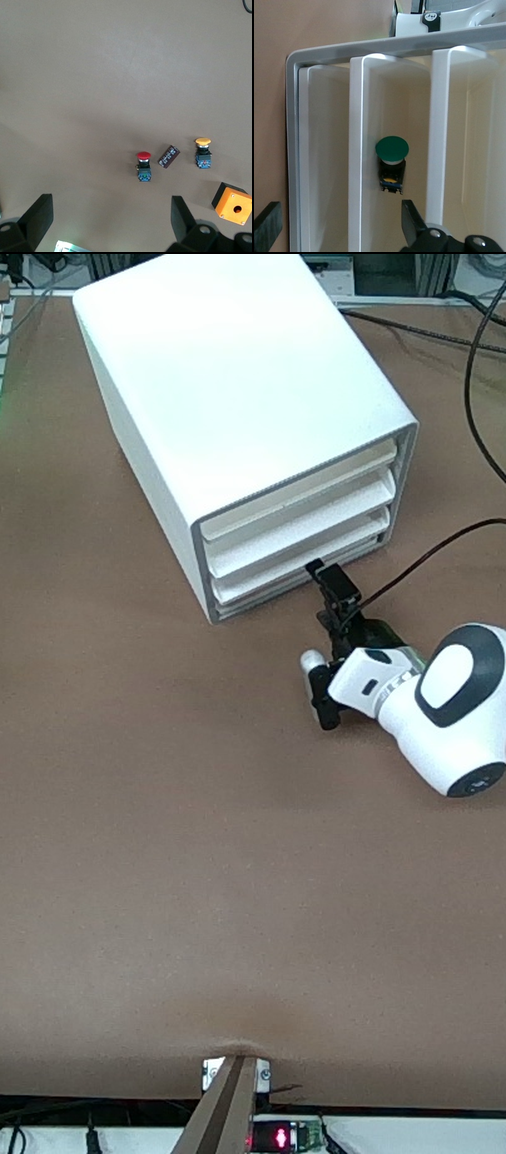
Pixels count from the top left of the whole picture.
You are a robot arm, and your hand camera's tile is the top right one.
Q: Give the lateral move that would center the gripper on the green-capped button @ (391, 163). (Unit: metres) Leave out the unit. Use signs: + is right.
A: +0.052
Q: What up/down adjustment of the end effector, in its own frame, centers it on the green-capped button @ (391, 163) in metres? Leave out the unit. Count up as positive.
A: +0.016
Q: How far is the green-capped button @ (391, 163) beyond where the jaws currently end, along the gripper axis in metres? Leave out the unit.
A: 0.070
